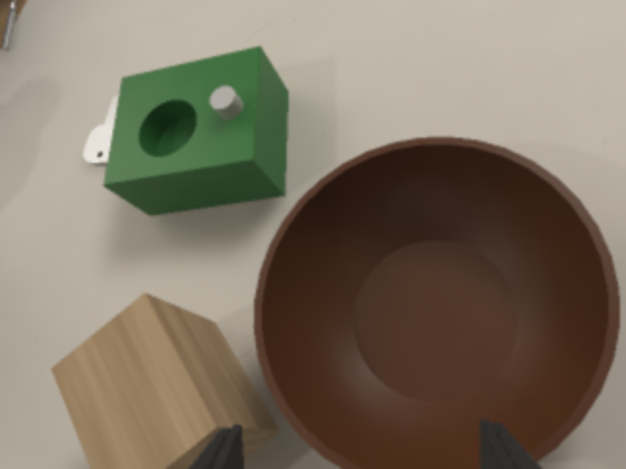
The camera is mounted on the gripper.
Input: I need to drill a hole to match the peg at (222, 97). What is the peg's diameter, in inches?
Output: 0.4 in
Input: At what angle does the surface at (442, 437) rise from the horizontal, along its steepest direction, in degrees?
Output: 45°
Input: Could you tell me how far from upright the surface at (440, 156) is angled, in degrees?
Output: 16°
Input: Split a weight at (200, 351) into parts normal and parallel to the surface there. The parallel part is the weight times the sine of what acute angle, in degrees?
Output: 90°
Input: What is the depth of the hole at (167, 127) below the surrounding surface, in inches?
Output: 0.5 in
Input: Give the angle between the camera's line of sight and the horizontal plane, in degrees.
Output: 60°
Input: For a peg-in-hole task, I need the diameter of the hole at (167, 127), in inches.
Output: 1.1 in
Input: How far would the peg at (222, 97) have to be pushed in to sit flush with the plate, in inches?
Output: 0.3 in
